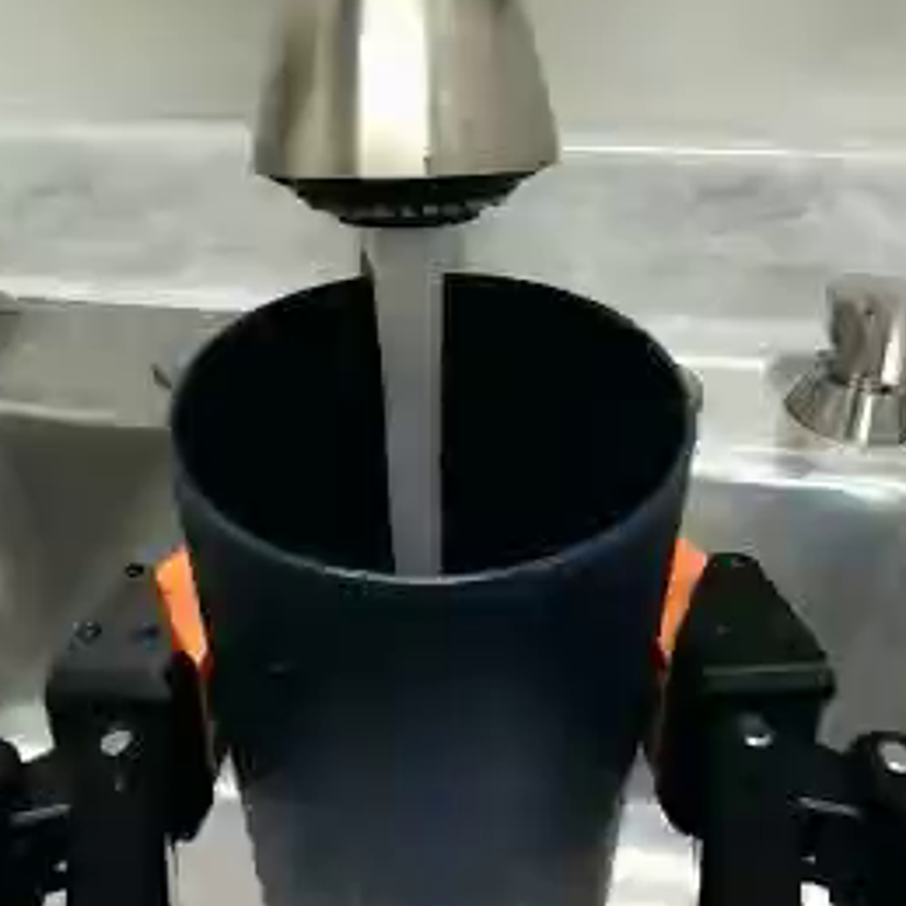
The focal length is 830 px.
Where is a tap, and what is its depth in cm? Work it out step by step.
Pixel: (858, 397)
Endpoints: (849, 444), (874, 277)
Apparent span = √((874 − 849)² + (444 − 277)²) = 169 px
Actual span ≈ 6.7 cm
Distance from the camera = focal length × actual span ÷ apparent span = 830 × 6.7 ÷ 169 = 32.9 cm
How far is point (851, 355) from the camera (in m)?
0.335
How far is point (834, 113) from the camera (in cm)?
39.7
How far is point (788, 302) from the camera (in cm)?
41.5
